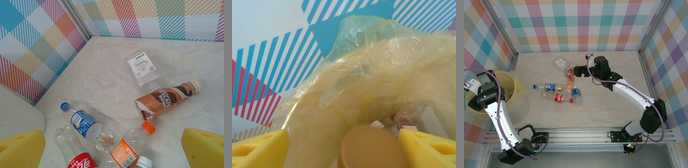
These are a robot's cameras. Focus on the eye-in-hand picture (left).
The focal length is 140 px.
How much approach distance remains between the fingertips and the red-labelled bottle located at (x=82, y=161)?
5.3 in
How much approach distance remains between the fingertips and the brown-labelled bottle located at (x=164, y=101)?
7.9 in
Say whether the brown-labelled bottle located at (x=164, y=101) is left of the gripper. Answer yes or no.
No
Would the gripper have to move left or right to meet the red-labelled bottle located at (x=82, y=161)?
Left
